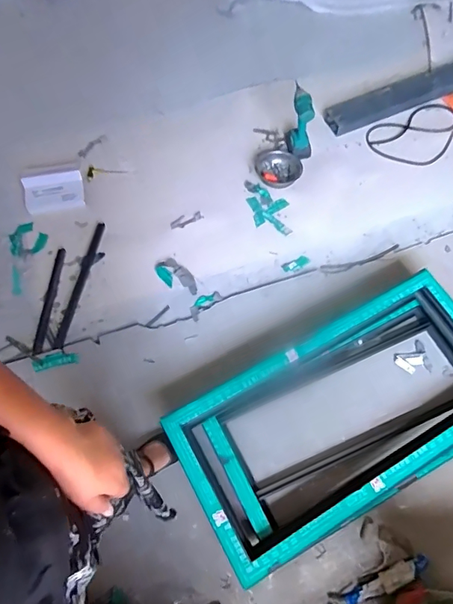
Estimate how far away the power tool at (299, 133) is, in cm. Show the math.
Opposite edges: (303, 89), (297, 157)
Actual span parallel to the image plane ≈ 26.1 cm
Span in the image = √((303 − 297)² + (157 − 89)²) = 68 px
Focal length ≈ 440 px
Depth = focal length × actual span / span in the image = 440 × 26.1 / 68 = 168.9 cm
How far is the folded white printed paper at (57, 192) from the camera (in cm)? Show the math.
Opposite edges: (24, 197), (83, 187)
Actual span parallel to the image plane ≈ 22.8 cm
Span in the image = √((83 − 24)² + (197 − 187)²) = 60 px
Depth = focal length × actual span / span in the image = 440 × 22.8 / 60 = 167.2 cm
